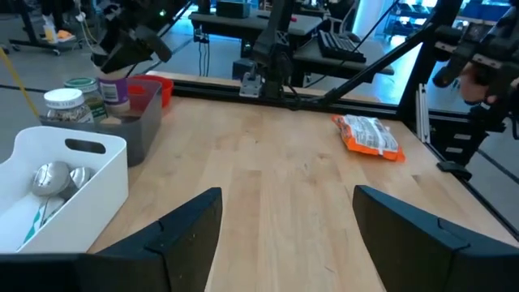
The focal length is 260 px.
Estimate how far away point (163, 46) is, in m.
0.400
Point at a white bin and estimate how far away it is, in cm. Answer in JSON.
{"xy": [69, 232], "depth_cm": 25.1}
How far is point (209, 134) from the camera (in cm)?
53.7
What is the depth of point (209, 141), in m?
0.512
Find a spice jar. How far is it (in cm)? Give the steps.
Location: (69, 109)
Edge pixels: (68, 88), (68, 121)
Apparent size = 121 − 88 = 33 px
True size ≈ 4.8 cm
Depth = focal length × true size ÷ apparent size = 260 × 4.8 ÷ 33 = 37.8 cm
